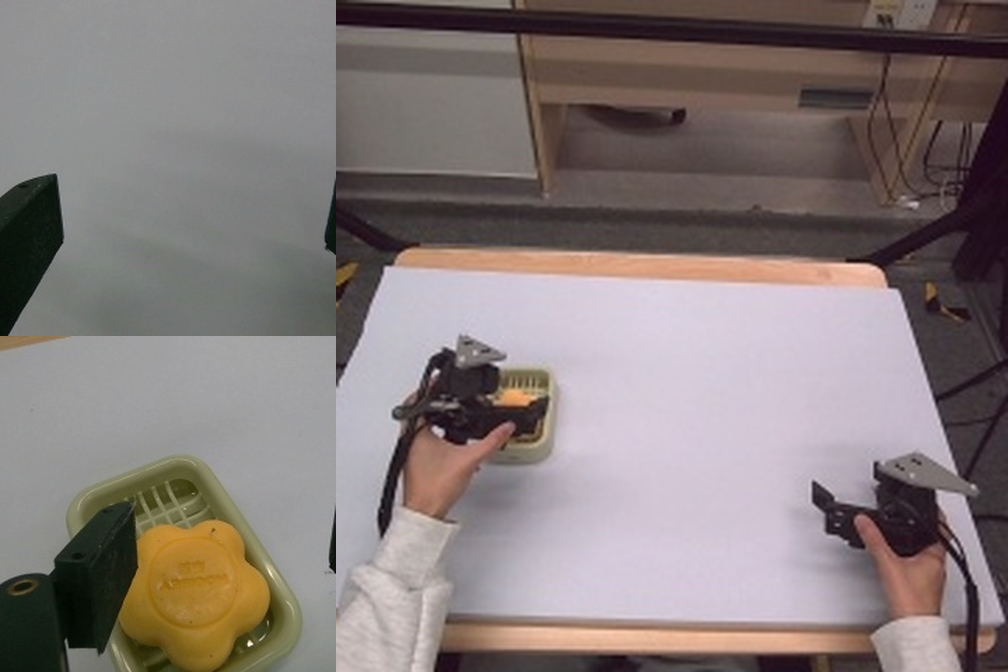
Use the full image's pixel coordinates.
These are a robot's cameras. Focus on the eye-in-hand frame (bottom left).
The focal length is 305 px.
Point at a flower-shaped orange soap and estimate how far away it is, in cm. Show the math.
Position in the image: (196, 591)
Edge pixels: (158, 647), (233, 527)
Size in the image = √((233 − 158)² + (647 − 527)²) = 142 px
Actual size ≈ 6.1 cm
Distance from the camera = focal length × actual size / size in the image = 305 × 6.1 / 142 = 13.1 cm
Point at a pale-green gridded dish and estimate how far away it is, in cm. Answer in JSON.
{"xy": [181, 473], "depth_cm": 18.4}
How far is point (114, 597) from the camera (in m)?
0.077
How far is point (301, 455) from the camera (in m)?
0.227
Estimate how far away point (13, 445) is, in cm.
22.3
